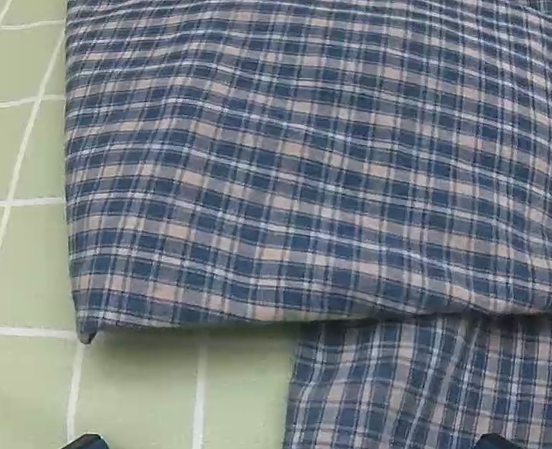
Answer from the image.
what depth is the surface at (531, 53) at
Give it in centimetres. 23.1 centimetres
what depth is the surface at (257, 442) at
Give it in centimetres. 18.1 centimetres
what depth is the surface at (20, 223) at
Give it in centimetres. 22.5 centimetres
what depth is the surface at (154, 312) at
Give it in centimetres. 17.6 centimetres
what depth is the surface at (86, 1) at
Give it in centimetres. 25.6 centimetres
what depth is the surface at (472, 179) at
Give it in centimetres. 20.7 centimetres
